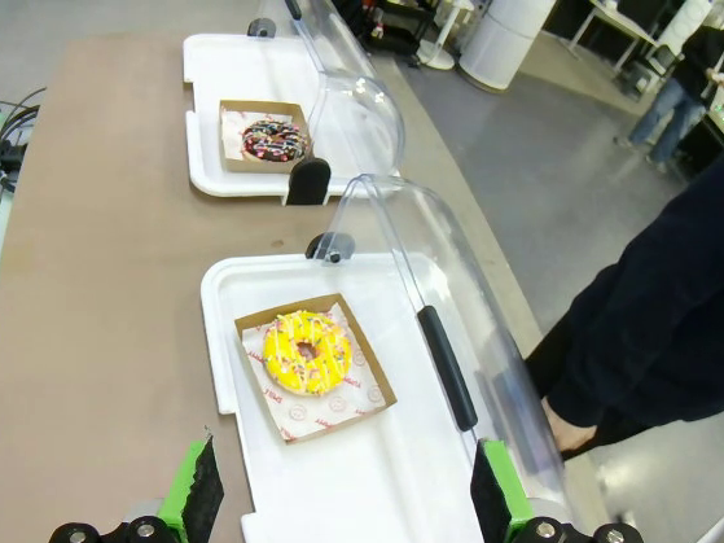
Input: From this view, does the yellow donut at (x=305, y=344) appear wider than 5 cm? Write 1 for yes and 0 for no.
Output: 1
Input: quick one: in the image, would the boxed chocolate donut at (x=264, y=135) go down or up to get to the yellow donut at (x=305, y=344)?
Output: down
